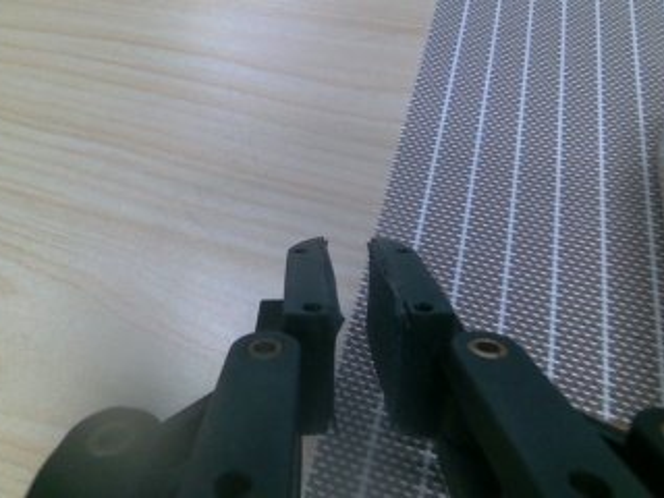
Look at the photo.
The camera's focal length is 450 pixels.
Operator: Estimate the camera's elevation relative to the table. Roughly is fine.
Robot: It's 5 inches up.
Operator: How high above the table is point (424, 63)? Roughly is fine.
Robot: It's 0 inches up.
